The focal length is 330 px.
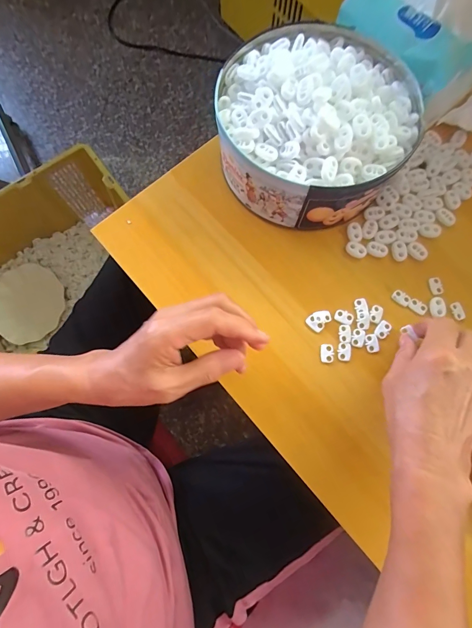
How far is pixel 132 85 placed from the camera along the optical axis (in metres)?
1.026

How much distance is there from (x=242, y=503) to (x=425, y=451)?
22.0 cm

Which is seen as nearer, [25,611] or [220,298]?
[25,611]

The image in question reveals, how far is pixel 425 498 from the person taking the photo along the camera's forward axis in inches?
9.12

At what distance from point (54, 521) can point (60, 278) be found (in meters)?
0.693

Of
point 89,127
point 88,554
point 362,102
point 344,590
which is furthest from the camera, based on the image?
point 89,127

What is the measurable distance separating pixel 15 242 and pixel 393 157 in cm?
82.6

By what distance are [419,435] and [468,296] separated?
0.618 ft

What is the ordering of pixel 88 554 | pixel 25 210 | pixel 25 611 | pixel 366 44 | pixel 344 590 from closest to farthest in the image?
pixel 25 611, pixel 88 554, pixel 366 44, pixel 344 590, pixel 25 210

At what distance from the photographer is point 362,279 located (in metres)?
0.356

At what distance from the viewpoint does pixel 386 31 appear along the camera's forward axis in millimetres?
335

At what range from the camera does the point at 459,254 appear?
1.207ft

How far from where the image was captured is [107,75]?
102.5cm

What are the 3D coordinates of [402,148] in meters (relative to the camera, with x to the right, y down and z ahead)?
(0.154, -0.153, 0.309)

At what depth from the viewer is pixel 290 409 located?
1.071 feet

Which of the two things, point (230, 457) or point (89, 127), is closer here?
point (230, 457)

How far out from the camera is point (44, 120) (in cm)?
100.5

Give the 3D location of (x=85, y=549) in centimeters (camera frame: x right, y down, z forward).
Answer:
(-10.2, 16.1, 22.7)

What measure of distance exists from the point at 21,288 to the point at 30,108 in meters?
0.612

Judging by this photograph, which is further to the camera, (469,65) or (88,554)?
(469,65)

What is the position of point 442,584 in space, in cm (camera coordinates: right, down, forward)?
(13.1, 17.2, 21.2)

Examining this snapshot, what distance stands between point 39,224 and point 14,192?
0.098 m

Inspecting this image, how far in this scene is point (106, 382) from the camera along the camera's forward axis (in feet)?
0.887
